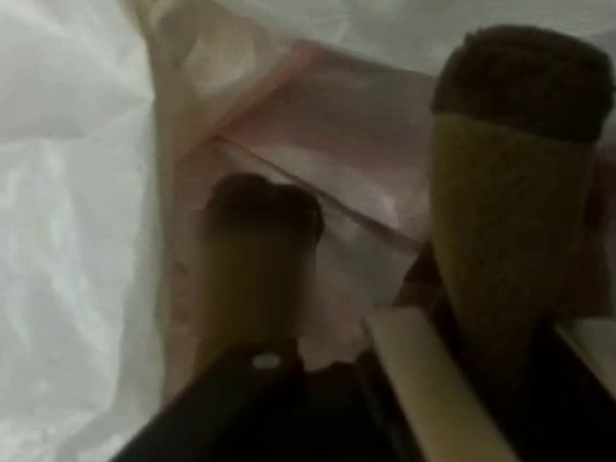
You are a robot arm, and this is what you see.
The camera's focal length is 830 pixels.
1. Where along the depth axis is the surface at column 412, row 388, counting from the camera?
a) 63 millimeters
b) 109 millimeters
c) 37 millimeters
b
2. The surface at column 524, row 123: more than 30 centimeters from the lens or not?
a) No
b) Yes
a
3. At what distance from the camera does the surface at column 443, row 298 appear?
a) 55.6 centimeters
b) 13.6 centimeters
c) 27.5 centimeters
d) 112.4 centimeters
b
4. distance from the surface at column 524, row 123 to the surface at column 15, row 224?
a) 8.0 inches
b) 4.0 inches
b
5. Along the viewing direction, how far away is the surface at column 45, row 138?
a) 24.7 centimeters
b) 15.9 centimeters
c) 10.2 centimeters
b
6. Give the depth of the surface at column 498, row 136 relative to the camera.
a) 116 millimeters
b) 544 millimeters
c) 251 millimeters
a
